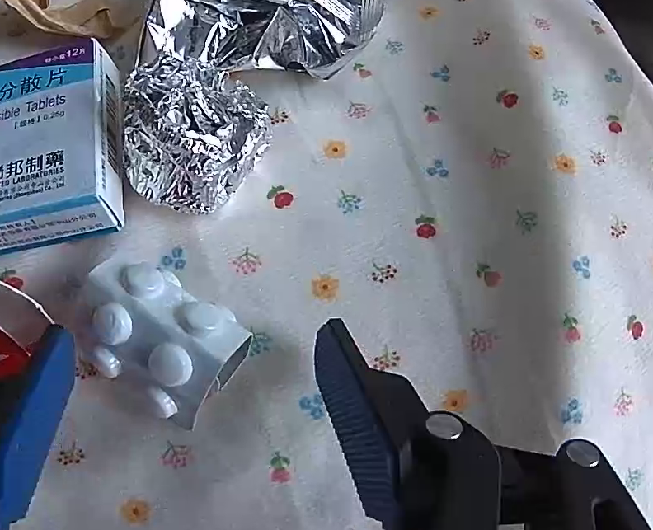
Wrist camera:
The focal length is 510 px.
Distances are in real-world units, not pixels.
The distance separating the spot at pixel x=558, y=249 and the spot at pixel x=155, y=92 is roughly 123 mm.
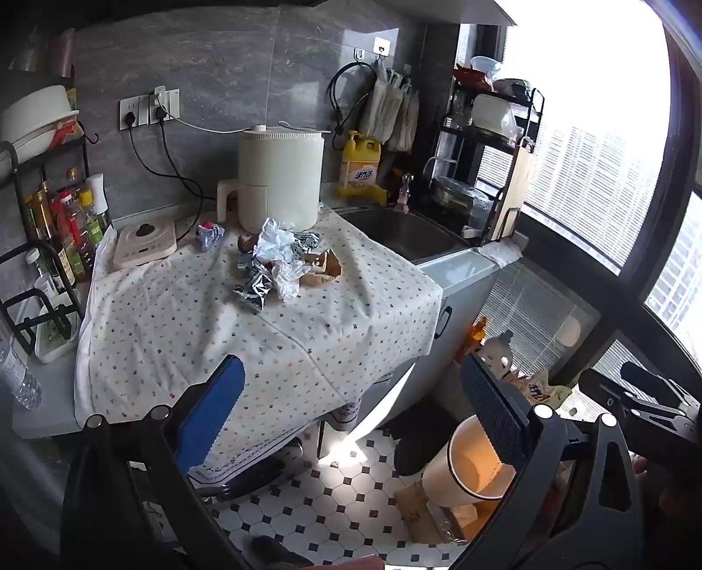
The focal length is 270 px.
The distance separating the spot at pixel x=383, y=96 and the spot at pixel x=293, y=488 is roughly 1548 mm.
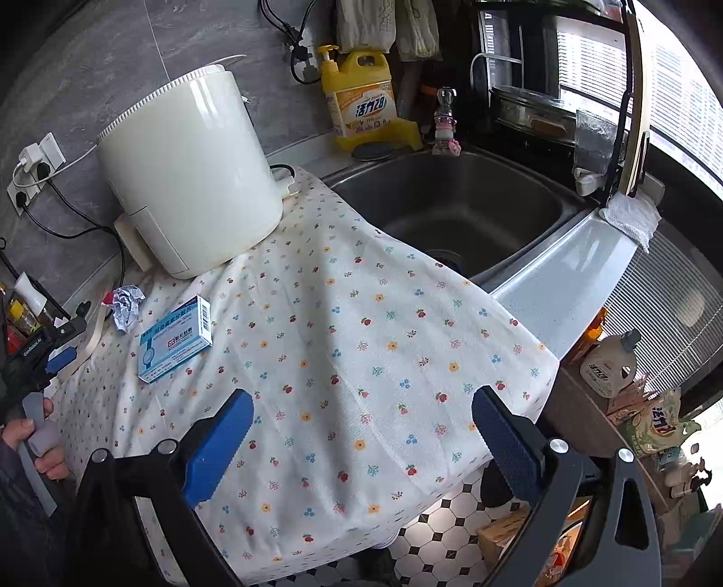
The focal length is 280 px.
The distance separating the spot at pixel x=371, y=475 and the spot at pixel x=424, y=270 is roughly 180 mm.
